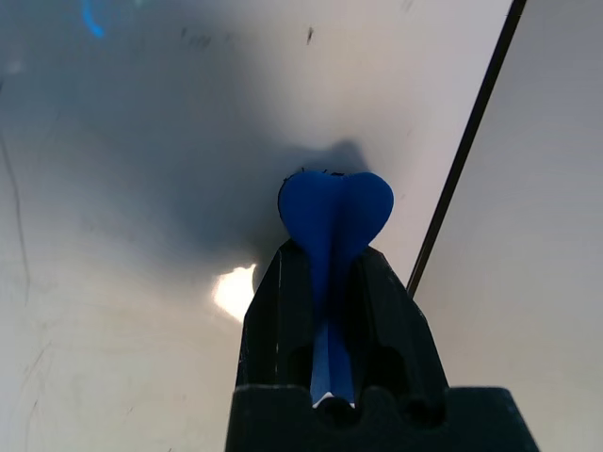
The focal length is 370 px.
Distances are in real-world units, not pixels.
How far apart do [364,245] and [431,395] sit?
1.78 inches

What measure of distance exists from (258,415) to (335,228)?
5.9 cm

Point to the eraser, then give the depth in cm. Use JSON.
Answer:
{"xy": [334, 212], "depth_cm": 10.5}

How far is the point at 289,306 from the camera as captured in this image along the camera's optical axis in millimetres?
85

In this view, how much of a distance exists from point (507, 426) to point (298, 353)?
0.039 m

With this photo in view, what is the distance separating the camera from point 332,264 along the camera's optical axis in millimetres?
106

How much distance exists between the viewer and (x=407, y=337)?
0.079 m

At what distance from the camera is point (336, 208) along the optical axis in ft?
0.346

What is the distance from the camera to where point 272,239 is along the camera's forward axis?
13.1 cm

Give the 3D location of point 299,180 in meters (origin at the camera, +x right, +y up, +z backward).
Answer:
(0.001, 0.013, -0.109)

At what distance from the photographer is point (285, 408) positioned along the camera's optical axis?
59 millimetres

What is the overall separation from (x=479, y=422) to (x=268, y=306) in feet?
0.155

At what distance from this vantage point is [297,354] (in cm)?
7.6

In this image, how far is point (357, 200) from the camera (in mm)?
105

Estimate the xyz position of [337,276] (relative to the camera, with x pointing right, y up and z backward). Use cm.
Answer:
(1.2, -1.4, -10.6)
